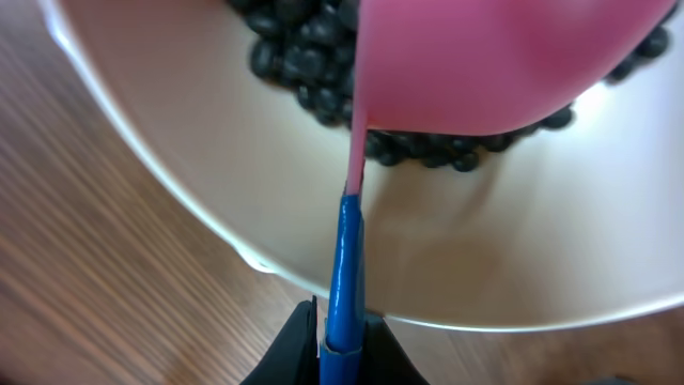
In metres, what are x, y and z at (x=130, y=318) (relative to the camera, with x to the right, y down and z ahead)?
(-0.141, 0.086, 0.234)

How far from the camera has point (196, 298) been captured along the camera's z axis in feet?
0.729

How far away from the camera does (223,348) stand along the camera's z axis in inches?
9.52

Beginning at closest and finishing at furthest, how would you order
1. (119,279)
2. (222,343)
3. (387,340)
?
1. (387,340)
2. (119,279)
3. (222,343)

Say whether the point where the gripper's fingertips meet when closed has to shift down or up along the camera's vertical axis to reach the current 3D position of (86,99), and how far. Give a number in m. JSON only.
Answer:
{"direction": "up", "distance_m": 0.080}

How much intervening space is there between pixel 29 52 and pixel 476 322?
0.215 m

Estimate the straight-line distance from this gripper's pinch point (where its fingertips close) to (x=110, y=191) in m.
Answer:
0.162

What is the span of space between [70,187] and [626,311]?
0.244m

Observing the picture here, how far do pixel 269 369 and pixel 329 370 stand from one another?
1.4 cm

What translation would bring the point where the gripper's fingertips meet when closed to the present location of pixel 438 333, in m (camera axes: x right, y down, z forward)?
(0.066, 0.058, 0.131)

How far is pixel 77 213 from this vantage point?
198 mm

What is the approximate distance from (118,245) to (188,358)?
3.99 inches

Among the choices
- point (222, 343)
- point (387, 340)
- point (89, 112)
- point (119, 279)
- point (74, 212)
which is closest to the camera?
point (387, 340)

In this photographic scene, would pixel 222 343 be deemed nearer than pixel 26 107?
No

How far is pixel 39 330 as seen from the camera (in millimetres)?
244

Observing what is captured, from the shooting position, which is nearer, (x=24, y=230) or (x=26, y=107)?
(x=26, y=107)

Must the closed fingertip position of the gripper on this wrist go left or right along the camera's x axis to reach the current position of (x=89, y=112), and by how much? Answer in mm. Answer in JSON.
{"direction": "left", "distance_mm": 124}

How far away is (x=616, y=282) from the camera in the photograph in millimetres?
83

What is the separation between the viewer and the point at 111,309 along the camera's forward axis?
231 mm

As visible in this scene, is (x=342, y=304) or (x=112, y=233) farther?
(x=112, y=233)

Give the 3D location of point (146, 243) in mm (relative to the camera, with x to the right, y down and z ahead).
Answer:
(-114, 30, 204)

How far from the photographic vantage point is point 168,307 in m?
0.227

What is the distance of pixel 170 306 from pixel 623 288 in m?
0.236

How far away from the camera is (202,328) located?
0.770 ft

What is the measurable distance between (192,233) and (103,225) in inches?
2.10

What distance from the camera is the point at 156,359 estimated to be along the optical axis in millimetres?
252

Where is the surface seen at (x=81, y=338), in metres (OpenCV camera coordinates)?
(-0.184, 0.105, 0.245)
